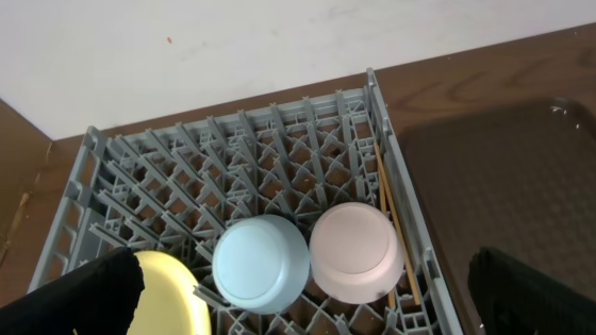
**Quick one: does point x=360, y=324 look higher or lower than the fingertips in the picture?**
lower

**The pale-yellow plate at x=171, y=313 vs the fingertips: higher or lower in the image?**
lower

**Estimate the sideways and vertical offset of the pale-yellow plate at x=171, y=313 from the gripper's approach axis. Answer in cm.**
14.9 left and 28.0 down

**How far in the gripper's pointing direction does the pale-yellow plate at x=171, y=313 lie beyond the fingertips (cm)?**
20.1

